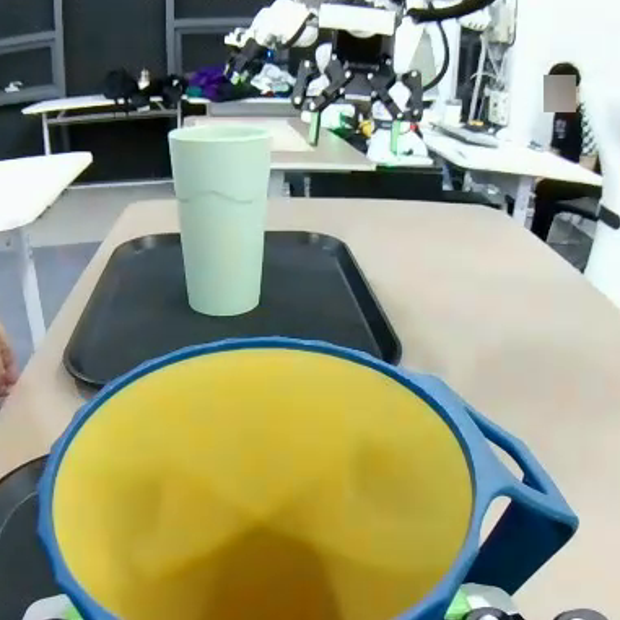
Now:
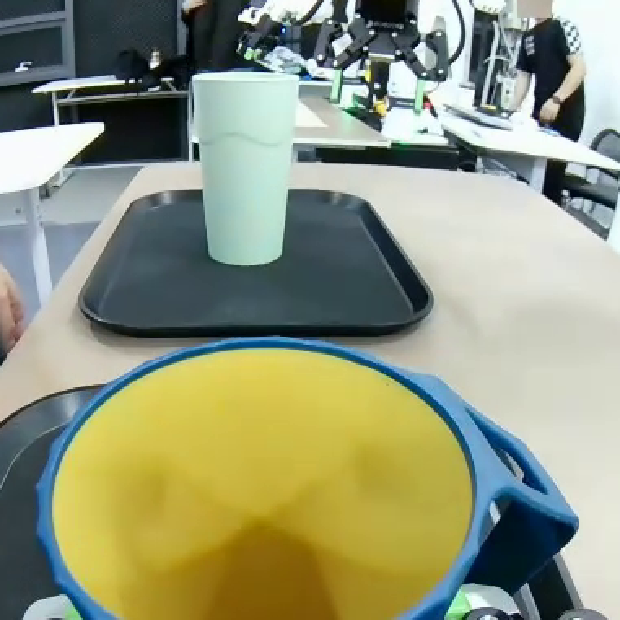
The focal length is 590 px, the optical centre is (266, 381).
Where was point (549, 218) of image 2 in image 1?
[525, 251]
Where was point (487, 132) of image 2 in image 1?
[472, 151]
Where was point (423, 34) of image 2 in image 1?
[399, 75]
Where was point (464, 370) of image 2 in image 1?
hidden
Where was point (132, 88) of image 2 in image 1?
[122, 108]
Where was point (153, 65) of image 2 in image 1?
[142, 85]
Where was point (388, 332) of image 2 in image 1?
hidden
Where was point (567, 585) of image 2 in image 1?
out of view
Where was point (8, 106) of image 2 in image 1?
out of view
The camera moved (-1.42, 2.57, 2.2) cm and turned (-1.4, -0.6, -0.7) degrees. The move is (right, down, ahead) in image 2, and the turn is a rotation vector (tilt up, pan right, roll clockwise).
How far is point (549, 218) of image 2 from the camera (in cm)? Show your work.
In image 1: (525, 251)
Lens distortion: too large to triangulate
Estimated depth: about 68.5 cm
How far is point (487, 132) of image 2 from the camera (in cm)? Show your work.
In image 1: (472, 151)
Lens distortion: too large to triangulate
Estimated depth: about 186.6 cm
